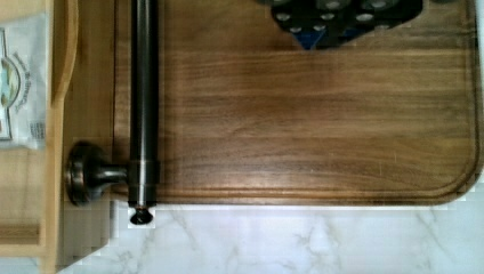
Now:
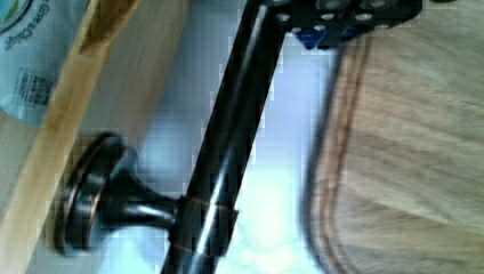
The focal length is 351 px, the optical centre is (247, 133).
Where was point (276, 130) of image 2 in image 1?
hidden
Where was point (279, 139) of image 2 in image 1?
hidden
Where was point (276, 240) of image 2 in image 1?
hidden
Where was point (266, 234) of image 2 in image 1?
hidden
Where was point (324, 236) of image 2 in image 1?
hidden
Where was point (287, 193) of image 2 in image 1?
hidden
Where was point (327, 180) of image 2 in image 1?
hidden
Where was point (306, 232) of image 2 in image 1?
hidden
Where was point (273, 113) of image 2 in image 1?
hidden
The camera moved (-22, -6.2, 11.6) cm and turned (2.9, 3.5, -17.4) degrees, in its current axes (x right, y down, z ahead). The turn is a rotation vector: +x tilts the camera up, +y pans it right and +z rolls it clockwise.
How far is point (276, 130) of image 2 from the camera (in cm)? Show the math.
Match in image 1: hidden, so can't triangulate
Depth ≈ 23.6 cm
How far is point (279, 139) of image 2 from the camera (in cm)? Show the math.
Match in image 1: hidden, so can't triangulate
Depth ≈ 23.5 cm
